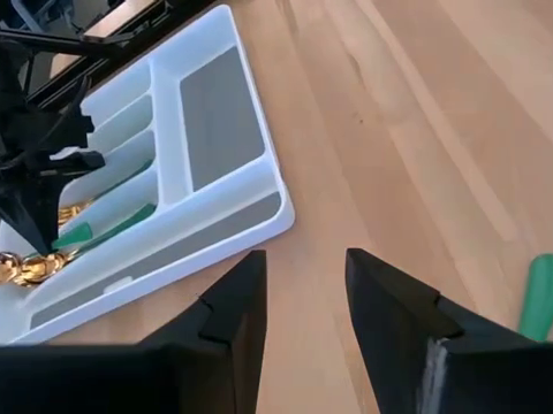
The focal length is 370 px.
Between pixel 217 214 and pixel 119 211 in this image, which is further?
pixel 119 211

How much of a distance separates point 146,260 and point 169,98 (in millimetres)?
219

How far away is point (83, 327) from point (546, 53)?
0.515 meters

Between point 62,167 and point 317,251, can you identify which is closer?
point 317,251

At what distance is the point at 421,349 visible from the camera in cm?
6.5

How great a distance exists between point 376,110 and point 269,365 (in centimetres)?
24.9

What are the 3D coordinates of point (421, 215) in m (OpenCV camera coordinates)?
(0.114, 0.007, 0.295)

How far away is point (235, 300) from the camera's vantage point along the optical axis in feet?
0.237

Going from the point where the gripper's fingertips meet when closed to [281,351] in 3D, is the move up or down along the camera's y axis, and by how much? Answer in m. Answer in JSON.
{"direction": "down", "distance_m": 0.097}

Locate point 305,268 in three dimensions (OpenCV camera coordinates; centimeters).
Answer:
(2.5, 5.3, 32.0)

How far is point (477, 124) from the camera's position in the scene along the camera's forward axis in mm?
306

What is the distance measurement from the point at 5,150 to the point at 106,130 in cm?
18.3

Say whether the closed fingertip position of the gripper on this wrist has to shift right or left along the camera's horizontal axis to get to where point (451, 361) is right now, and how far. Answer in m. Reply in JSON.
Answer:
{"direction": "right", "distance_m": 0.018}

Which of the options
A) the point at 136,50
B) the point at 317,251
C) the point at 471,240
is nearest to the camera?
the point at 471,240

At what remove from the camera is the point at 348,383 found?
266 millimetres

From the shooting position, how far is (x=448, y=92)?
0.331m

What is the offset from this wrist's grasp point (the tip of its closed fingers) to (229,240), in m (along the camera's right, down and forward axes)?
(-0.047, 0.009, 0.201)

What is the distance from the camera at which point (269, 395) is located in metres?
0.288

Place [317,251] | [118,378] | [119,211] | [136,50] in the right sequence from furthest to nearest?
[136,50], [119,211], [317,251], [118,378]

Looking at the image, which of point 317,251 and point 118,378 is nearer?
point 118,378

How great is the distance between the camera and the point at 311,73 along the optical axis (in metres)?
0.424

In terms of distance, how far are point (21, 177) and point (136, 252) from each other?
0.125 meters

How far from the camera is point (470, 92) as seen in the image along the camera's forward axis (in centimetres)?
32.2

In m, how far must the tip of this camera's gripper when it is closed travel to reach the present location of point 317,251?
0.216

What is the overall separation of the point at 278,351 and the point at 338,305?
2.42 inches

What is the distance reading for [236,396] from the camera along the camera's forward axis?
0.231ft

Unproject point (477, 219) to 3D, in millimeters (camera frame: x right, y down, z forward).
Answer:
(147, 9, 275)
